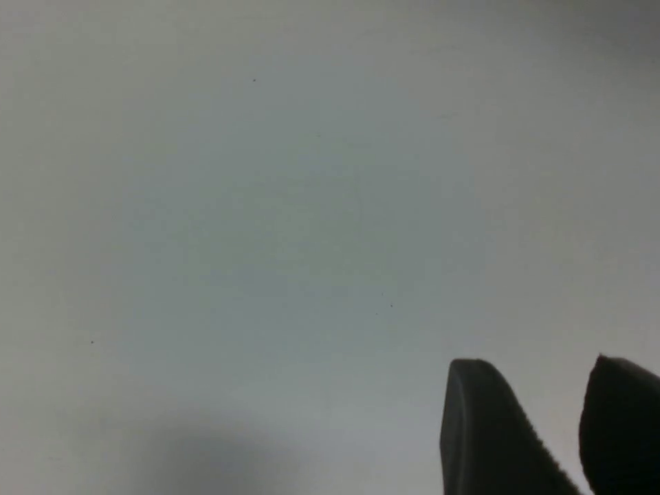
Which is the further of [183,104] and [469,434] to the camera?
[183,104]

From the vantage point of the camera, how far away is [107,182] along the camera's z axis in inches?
10.60

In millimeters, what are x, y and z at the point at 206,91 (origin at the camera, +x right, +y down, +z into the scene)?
(-54, -69, 273)

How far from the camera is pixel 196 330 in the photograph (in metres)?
0.285

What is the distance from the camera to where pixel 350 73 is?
0.284 metres

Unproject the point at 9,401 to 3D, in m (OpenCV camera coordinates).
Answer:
(-0.144, 0.069, 0.273)

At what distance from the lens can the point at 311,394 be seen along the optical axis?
0.983 ft

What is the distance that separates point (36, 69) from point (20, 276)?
8.9 centimetres

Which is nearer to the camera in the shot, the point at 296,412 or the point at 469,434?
the point at 469,434

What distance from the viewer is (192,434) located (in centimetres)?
29.1

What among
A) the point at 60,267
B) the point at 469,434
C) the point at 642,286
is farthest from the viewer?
the point at 642,286

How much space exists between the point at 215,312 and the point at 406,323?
0.304ft

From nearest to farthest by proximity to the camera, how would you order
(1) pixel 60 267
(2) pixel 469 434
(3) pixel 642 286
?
(2) pixel 469 434 → (1) pixel 60 267 → (3) pixel 642 286

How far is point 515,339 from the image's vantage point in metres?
0.317

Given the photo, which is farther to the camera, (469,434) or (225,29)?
(225,29)

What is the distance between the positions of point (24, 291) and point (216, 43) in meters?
0.138

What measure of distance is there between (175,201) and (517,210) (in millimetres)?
164

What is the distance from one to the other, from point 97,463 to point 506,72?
0.265 m

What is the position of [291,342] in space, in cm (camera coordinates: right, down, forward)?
(-1.9, 4.5, 29.5)

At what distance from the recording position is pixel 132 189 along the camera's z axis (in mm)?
272

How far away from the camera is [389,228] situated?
0.297 m

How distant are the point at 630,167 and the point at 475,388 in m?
0.257

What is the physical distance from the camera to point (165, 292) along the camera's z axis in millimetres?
280
